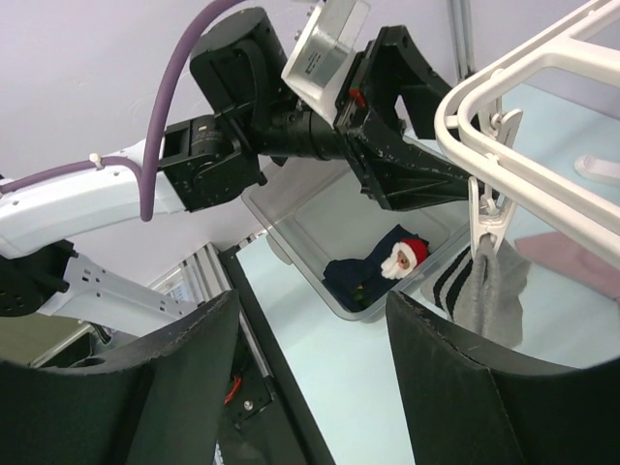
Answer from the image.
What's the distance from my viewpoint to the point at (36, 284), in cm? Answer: 37.6 cm or so.
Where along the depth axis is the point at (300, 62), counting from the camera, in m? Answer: 0.230 m.
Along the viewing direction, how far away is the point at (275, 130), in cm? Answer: It's roughly 30.2 cm from the lens.
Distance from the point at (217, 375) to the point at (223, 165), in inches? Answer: Best guess: 8.3 in.
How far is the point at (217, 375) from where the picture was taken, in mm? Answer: 121 mm from the camera.
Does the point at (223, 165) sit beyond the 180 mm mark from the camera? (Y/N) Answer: Y
